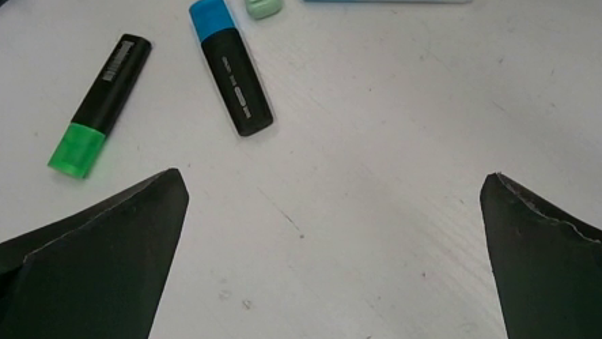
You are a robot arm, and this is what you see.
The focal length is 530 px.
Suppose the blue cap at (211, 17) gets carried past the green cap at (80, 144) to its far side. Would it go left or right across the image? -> Left.
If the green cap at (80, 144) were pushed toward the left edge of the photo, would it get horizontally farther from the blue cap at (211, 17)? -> Yes.
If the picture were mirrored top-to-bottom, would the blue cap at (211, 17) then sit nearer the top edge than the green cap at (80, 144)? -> No.
